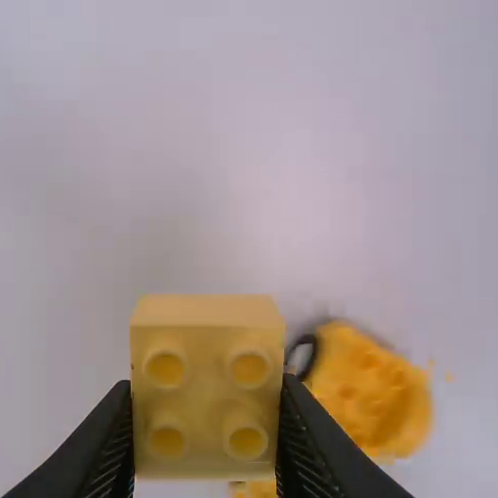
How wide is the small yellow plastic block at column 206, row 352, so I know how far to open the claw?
around 3.3 centimetres
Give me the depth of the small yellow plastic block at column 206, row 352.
around 8.8 centimetres
